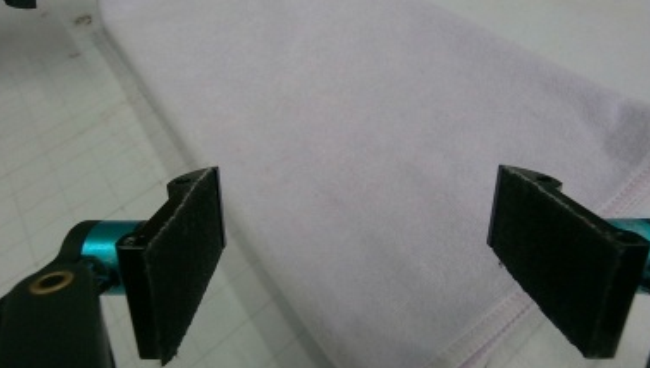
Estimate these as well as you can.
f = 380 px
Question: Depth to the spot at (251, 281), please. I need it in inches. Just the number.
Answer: 6.5

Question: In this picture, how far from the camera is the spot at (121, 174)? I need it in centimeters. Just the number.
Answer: 21.3

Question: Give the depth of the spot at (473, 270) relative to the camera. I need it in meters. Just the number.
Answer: 0.155

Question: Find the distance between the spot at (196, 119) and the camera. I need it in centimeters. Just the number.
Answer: 22.9

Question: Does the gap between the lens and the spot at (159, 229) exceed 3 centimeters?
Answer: yes

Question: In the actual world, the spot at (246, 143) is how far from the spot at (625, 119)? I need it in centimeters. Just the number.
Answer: 20.0

